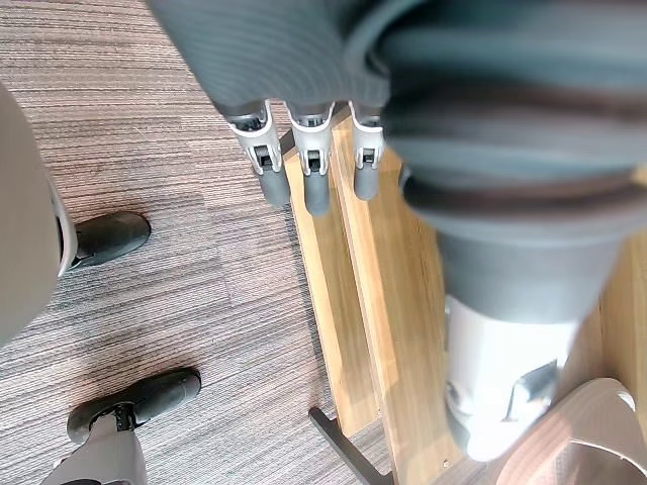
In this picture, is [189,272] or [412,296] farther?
[189,272]

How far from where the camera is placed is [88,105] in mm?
462

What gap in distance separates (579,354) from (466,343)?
0.321 m

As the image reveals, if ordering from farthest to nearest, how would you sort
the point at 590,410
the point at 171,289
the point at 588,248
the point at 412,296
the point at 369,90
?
the point at 171,289, the point at 412,296, the point at 590,410, the point at 369,90, the point at 588,248

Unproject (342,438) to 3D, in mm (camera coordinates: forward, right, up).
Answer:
(574, 19, -354)

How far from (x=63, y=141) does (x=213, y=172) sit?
21.0 centimetres

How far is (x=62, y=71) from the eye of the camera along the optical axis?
0.445 metres

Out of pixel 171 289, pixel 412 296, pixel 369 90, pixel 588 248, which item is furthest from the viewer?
pixel 171 289

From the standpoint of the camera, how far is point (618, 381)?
1.005 feet

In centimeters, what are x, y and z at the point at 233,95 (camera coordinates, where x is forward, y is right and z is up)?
(8.1, -2.6, 4.1)

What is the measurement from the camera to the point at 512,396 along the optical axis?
2.54 inches

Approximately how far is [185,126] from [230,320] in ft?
1.165

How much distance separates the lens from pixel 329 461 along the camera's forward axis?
2.284 ft

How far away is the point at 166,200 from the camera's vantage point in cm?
51.7

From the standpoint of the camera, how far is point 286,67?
2.68 inches

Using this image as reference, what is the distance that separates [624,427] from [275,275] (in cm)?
52.1

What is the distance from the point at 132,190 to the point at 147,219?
0.168 feet

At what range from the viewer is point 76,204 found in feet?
1.518

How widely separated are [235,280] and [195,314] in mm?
90

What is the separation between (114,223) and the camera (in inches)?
18.22

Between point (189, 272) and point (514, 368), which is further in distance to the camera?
point (189, 272)

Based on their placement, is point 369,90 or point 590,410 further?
point 590,410

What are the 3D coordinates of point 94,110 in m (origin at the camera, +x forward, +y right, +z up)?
(0.465, -0.363, 0.213)
